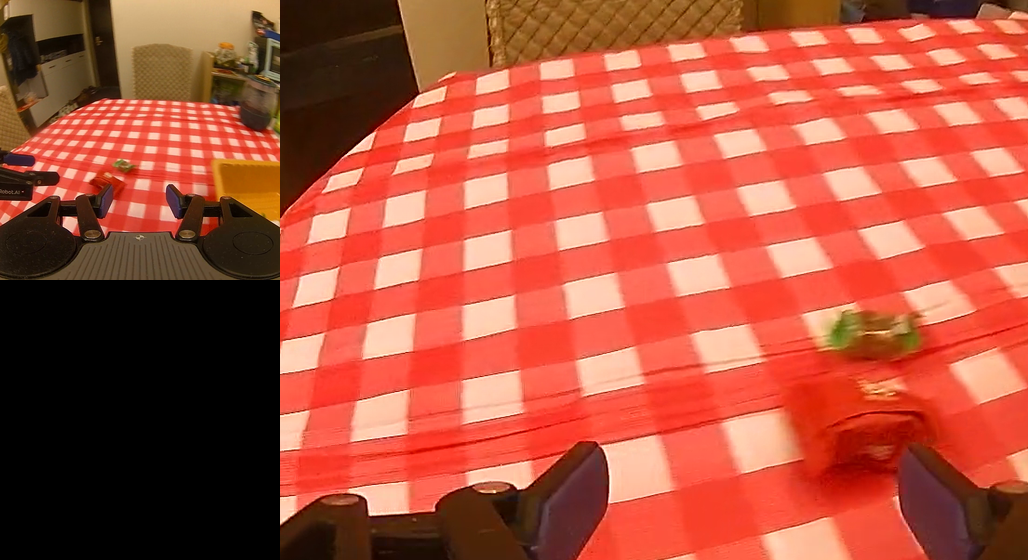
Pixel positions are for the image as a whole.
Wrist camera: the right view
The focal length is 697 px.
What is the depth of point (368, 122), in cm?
199.2
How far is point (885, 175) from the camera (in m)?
0.426
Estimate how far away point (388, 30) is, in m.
2.492
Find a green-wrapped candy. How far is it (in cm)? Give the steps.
Position in the image: (872, 334)
Opposite edges: (827, 332), (922, 338)
Size in pixels = sqrt((922 - 827)^2 + (338 - 332)^2) = 95 px
Actual size ≈ 4.3 cm
Depth = focal length * actual size / size in pixels = 697 * 4.3 / 95 = 31.5 cm
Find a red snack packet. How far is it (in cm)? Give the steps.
Position in the image: (857, 425)
Opposite edges: (793, 427), (928, 405)
Size in pixels = sqrt((928 - 793)^2 + (427 - 405)^2) = 137 px
Actual size ≈ 5.5 cm
Depth = focal length * actual size / size in pixels = 697 * 5.5 / 137 = 28.0 cm
